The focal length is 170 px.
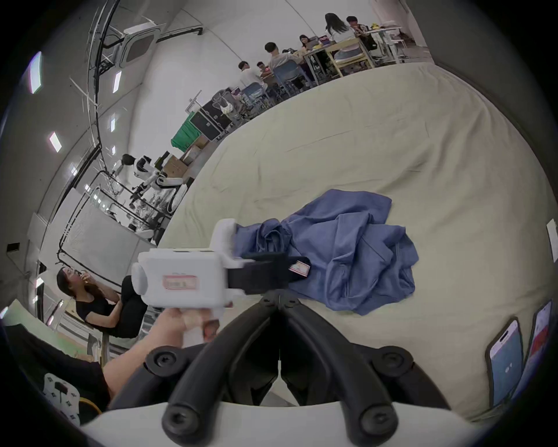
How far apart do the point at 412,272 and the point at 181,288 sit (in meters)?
0.303

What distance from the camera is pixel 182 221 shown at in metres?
0.925

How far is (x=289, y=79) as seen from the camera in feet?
7.189

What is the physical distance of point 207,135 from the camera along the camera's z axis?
4763mm

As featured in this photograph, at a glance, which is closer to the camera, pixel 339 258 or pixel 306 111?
pixel 339 258

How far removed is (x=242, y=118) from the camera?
3.499 meters

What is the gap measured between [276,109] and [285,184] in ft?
3.011

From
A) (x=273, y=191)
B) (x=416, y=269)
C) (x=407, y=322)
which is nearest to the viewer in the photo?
(x=407, y=322)

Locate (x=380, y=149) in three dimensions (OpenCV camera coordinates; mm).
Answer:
(246, -179, 325)

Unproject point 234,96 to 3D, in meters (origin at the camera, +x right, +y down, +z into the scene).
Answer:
(-1.010, -2.945, 2.995)

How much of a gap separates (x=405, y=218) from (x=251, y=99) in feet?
12.303

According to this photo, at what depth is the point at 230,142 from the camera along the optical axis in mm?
1248

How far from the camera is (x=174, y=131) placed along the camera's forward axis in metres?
6.802

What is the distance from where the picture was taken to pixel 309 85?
2.486 m

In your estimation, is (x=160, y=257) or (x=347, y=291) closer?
(x=160, y=257)

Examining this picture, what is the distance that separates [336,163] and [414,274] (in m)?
0.316

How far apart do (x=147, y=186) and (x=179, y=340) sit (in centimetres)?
265.6

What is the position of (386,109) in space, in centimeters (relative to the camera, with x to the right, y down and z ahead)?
(34.9, -36.9, 37.4)

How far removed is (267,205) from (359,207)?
25.9 centimetres

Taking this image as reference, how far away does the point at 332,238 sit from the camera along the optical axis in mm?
255

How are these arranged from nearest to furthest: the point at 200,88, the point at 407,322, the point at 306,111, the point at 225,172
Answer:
the point at 407,322 < the point at 306,111 < the point at 225,172 < the point at 200,88

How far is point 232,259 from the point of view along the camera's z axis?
19.2cm

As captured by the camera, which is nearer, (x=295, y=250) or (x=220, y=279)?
(x=220, y=279)
